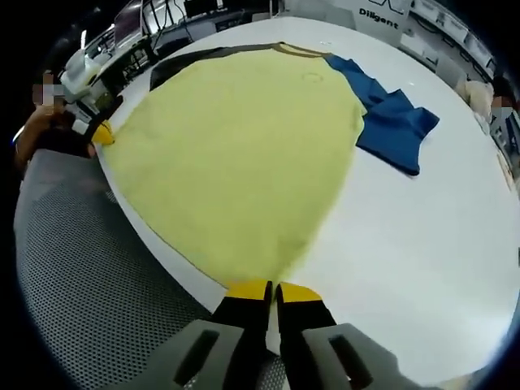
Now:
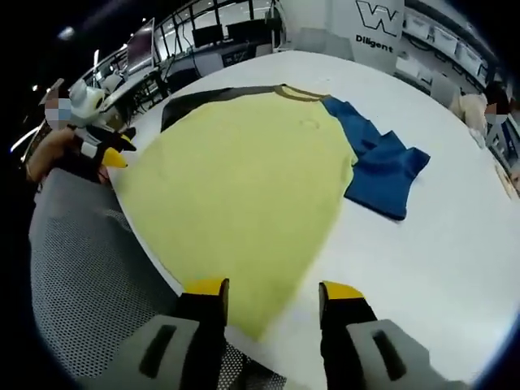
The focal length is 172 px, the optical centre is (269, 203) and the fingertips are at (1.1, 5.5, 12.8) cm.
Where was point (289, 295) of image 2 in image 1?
[300, 253]
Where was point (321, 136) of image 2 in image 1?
[325, 90]
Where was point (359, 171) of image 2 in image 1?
[369, 122]
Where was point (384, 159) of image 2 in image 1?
[394, 114]
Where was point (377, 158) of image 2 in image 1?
[386, 111]
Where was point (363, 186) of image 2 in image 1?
[375, 137]
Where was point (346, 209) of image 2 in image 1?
[359, 158]
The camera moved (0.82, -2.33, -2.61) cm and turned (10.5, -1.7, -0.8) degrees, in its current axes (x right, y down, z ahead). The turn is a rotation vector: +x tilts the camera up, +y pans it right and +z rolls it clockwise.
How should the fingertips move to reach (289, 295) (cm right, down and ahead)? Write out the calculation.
In image 1: (300, 253)
Lens distortion: large, but it mostly cancels out here
Corrected for the turn = (300, 253) rotated by (-10.5, 1.7, 0.8) degrees = (307, 290)
Disparity in x = 307 - 289 = 18 px
Pixels from centre = 307 - 269 = 38 px
Depth = (focal length * move right - pixels from centre * move ahead) / disparity = (172 * 0.82 - 38 * (-2.61)) / 18 = (141.04 - (-99.18)) / 18 = 240.22 / 18 = 13.3 cm
Right of the camera ≈ 1.7 cm
Down from the camera ≈ 8.0 cm
Offset = (right, down, depth) - fingertips = (1.7, 8.0, 13.3) - (1.1, 5.5, 12.8) = (0.6, 2.5, 0.5) cm
Between the fingers? no
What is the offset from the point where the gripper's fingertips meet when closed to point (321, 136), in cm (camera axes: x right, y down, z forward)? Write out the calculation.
In image 1: (325, 90)
Lens distortion: too large to triangulate
Estimated depth ≈ 25.0 cm
Right of the camera ≈ 8.2 cm
Down from the camera ≈ -10.6 cm
Offset = (right, down, depth) - fingertips = (8.2, -10.6, 25.0) - (1.1, 5.5, 12.8) = (7.1, -16.1, 12.2) cm
Between the fingers? no
